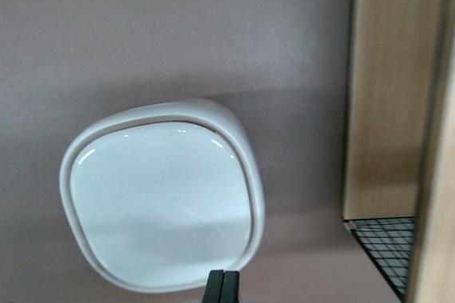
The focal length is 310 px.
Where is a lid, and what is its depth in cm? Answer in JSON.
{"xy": [161, 194], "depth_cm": 19.9}
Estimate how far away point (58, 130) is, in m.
0.325
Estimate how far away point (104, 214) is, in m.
0.201
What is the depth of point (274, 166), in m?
0.342
